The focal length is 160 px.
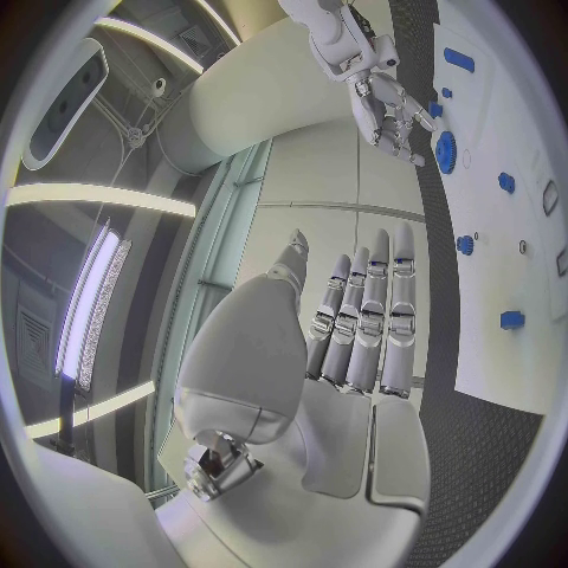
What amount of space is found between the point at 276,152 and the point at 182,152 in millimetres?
1105

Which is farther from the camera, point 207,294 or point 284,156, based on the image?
point 207,294

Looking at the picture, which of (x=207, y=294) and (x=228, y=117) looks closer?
(x=228, y=117)

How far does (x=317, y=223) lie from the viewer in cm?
109.1

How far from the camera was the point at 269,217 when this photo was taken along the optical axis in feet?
4.18

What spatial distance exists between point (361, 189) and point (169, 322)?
205.9 centimetres

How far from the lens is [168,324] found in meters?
1.45

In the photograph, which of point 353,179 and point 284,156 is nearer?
point 353,179

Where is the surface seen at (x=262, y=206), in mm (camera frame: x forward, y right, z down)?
(1332, -209, -560)

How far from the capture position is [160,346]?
1.35 metres

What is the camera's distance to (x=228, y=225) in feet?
6.38

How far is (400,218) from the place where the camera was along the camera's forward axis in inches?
33.77

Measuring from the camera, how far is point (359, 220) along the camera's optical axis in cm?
96.9

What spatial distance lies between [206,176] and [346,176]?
1677 millimetres

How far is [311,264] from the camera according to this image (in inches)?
40.50

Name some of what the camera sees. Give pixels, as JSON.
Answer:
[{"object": "gear", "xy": [445, 153]}]

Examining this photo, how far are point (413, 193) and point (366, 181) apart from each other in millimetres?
356

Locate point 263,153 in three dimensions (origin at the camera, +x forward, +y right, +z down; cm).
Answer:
(202.4, -33.0, -155.3)
